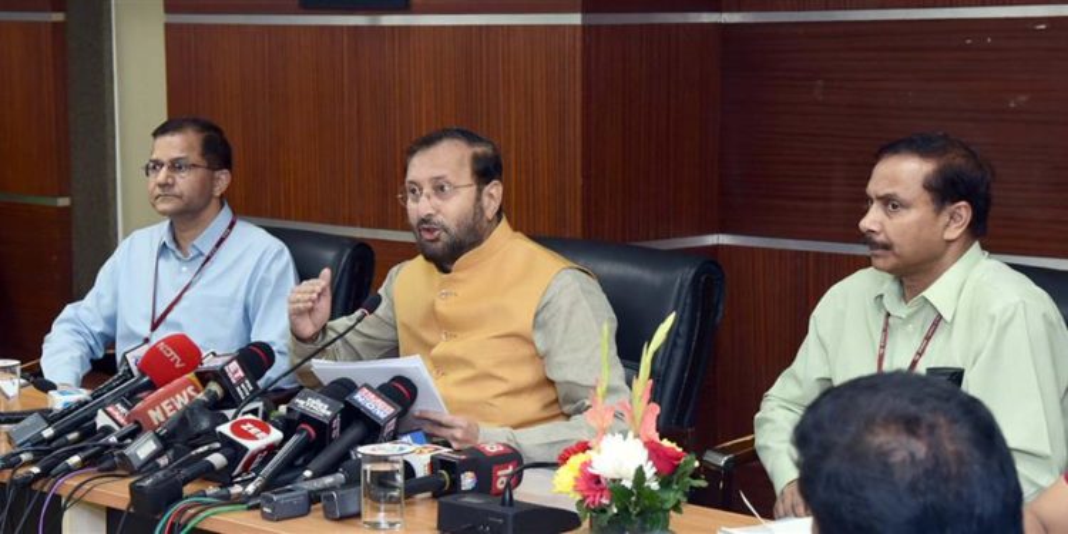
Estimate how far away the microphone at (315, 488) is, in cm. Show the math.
Edges: (259, 508), (359, 501)
Actual size parallel to the image plane ≈ 16.4 cm
Size in the image = √((359 − 259)² + (508 − 501)²) = 100 px
Focal length ≈ 1790 px
Depth = focal length × actual size / size in the image = 1790 × 16.4 / 100 = 293.6 cm
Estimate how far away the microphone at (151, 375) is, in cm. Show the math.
Edges: (18, 445), (202, 353)
Actual size parallel to the image plane ≈ 40.0 cm
Size in the image = √((202 − 18)² + (445 − 353)²) = 206 px
Depth = focal length × actual size / size in the image = 1790 × 40.0 / 206 = 347.6 cm
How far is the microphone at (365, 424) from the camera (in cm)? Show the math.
Edges: (302, 478), (413, 382)
Actual size parallel to the image plane ≈ 25.7 cm
Size in the image = √((413 − 302)² + (478 − 382)²) = 147 px
Depth = focal length × actual size / size in the image = 1790 × 25.7 / 147 = 312.9 cm
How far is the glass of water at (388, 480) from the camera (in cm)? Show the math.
Edges: (385, 442), (385, 530)
Actual size parallel to the image plane ≈ 13.9 cm
Size in the image = 530 − 442 = 88 px
Depth = focal length × actual size / size in the image = 1790 × 13.9 / 88 = 282.7 cm
